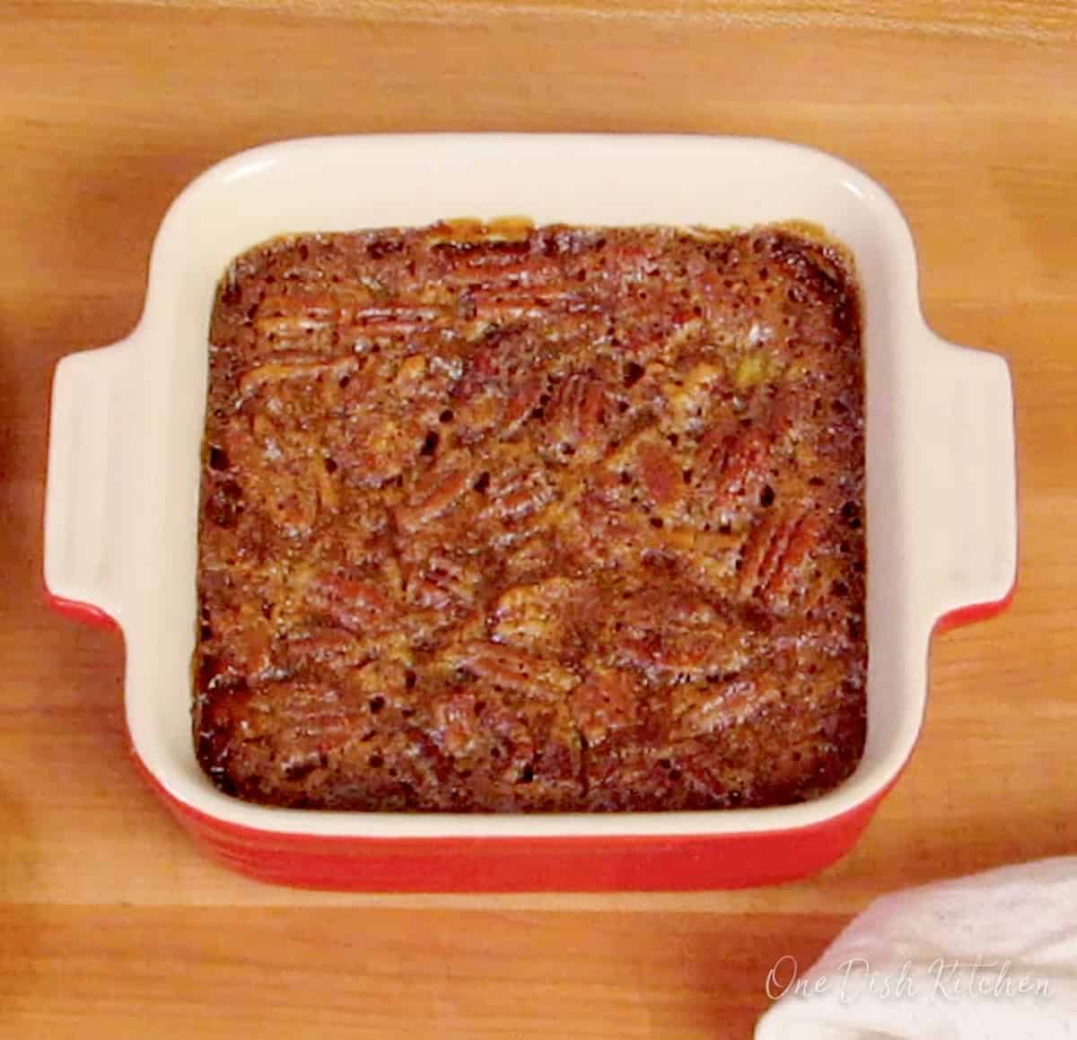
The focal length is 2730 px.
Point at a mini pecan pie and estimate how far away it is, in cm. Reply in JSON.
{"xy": [533, 518], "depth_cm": 49.6}
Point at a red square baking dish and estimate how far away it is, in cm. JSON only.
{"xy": [535, 179], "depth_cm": 50.9}
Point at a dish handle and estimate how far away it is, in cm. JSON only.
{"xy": [966, 483], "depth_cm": 47.1}
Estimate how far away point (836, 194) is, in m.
0.50
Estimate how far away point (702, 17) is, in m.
0.57
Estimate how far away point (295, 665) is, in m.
0.49
